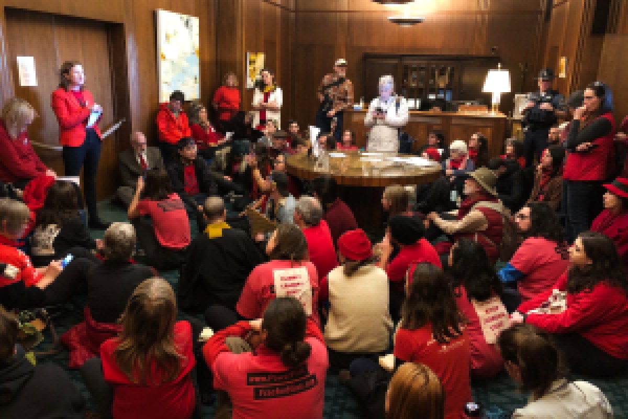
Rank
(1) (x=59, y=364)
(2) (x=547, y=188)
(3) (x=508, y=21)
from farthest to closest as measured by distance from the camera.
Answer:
1. (3) (x=508, y=21)
2. (2) (x=547, y=188)
3. (1) (x=59, y=364)

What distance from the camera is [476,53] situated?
337 inches

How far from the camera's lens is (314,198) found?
3.62m

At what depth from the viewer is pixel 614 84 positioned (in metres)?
5.17

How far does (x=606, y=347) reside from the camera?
2533 millimetres

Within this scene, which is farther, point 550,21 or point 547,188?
point 550,21

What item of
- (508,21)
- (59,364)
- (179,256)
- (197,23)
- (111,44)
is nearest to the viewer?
(59,364)

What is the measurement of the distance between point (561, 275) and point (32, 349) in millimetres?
3054

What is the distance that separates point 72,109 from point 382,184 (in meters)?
2.85

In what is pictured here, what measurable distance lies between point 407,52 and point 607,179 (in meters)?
5.60

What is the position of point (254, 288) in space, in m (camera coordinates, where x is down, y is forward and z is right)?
(0.39, 2.41, -0.30)

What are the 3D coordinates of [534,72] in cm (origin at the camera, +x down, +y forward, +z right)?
(-234, 834, 376)

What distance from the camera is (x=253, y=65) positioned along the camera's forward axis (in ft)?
26.0

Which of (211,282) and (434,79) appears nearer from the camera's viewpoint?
(211,282)

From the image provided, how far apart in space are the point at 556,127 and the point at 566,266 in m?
2.80

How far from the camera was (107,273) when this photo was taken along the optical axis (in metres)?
2.42

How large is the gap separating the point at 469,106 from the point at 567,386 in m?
6.49

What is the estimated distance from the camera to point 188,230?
12.6ft

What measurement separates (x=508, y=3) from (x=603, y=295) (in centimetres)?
729

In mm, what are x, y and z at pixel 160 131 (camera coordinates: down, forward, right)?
(-945, 5930, -1861)

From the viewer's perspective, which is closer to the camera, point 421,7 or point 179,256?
point 179,256

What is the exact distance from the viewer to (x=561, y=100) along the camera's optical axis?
562cm

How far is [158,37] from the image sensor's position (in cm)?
608
